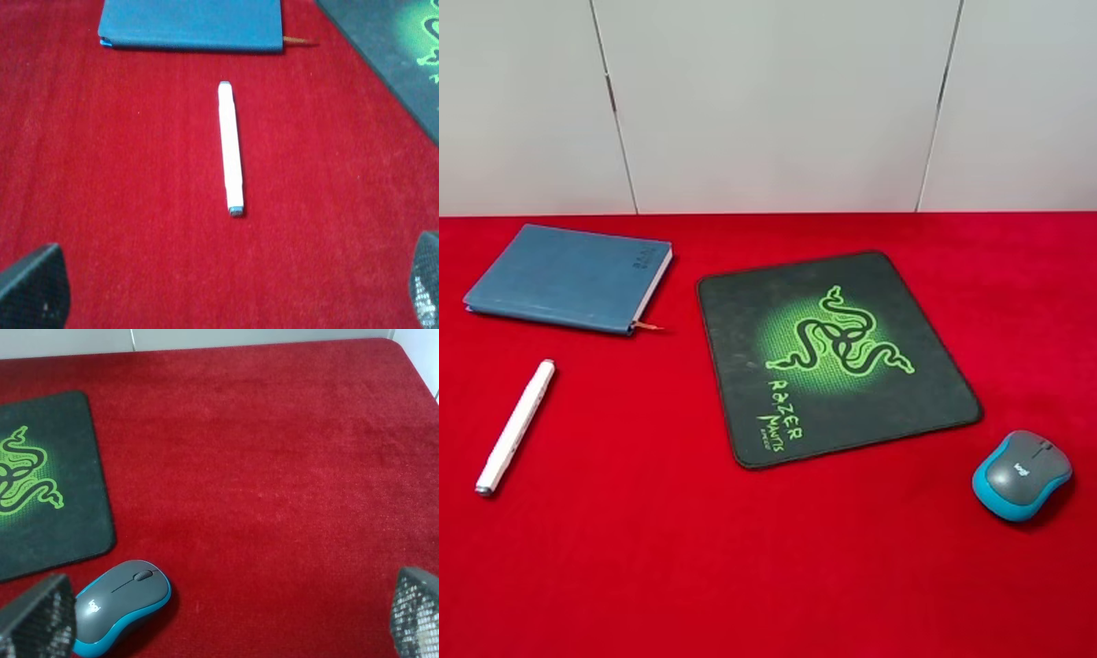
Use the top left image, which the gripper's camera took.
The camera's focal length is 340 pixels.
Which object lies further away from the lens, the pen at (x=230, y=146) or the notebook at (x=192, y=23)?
notebook
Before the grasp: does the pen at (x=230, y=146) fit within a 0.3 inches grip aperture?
no
